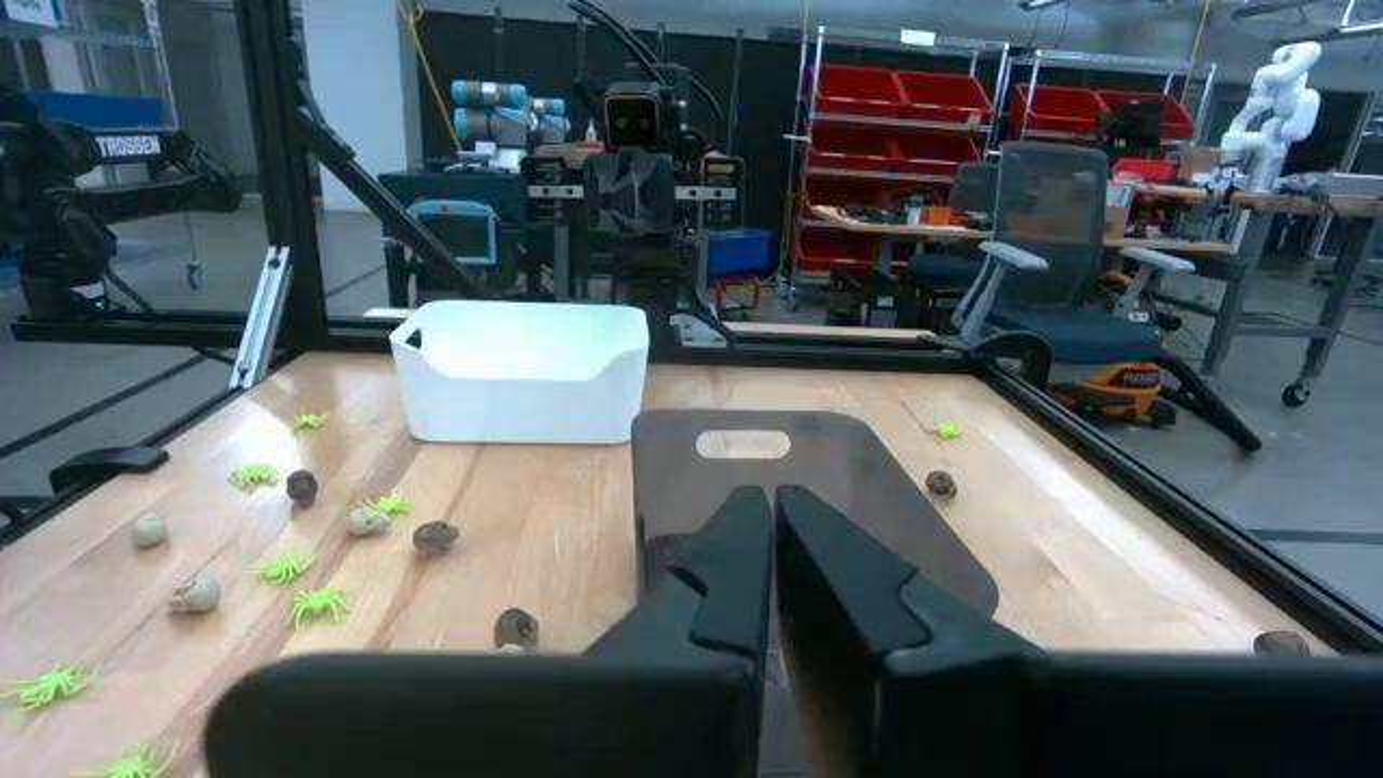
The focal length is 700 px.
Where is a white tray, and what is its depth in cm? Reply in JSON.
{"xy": [549, 398], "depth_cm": 44.9}
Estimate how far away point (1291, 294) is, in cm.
348.3
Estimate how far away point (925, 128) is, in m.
3.32
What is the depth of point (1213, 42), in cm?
347.1
